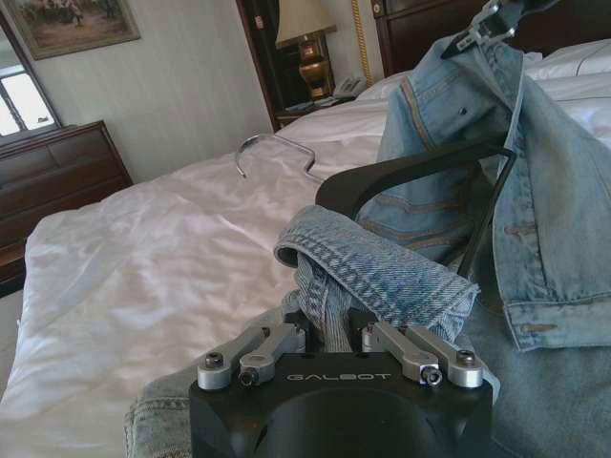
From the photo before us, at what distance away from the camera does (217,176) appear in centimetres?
132.6

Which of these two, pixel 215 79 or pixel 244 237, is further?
pixel 215 79

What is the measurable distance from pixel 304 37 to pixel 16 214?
2238 mm

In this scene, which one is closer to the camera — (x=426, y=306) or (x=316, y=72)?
(x=426, y=306)

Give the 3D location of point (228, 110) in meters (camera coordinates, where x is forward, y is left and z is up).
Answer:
(3.603, 0.741, 1.198)

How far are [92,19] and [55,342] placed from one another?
314.9 centimetres

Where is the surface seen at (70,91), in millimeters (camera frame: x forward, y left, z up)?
(2869, 1813, 1108)

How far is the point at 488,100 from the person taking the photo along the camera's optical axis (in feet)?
1.446

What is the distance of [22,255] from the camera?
53.19 inches

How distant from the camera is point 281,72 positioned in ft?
11.836

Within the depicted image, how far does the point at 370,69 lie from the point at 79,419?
250.7cm

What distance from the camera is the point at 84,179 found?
266.8 centimetres

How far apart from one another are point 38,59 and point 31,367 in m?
3.055

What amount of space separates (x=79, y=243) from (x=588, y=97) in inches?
51.82

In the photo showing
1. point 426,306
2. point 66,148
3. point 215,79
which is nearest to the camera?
point 426,306

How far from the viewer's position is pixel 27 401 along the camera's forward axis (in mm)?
475

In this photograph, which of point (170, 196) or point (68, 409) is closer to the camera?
point (68, 409)

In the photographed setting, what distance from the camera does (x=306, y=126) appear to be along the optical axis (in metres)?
1.627

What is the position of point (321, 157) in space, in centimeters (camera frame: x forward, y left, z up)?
(123.2, -5.0, 25.2)

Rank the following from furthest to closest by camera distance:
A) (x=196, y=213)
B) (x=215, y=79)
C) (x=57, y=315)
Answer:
(x=215, y=79), (x=196, y=213), (x=57, y=315)

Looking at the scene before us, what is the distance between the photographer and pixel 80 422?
414 millimetres

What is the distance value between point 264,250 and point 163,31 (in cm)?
318.9

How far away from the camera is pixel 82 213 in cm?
132.9
